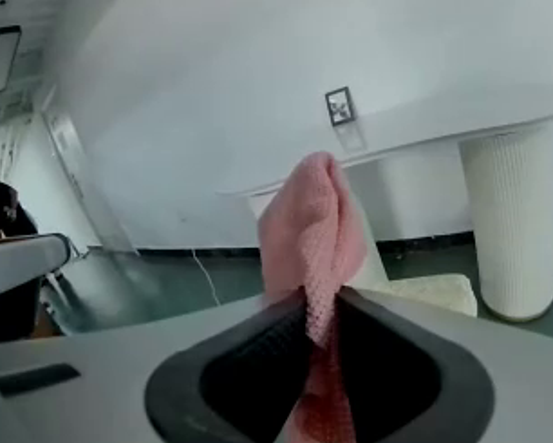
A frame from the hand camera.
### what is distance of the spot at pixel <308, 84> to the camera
111 centimetres

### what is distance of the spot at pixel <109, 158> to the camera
232 centimetres

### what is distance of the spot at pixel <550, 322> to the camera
67 centimetres

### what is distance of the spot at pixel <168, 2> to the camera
121 centimetres

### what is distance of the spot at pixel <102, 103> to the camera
198 centimetres

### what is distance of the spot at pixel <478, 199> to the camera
67 centimetres

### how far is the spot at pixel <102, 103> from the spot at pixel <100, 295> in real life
172 centimetres

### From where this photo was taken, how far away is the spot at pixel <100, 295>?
249 centimetres

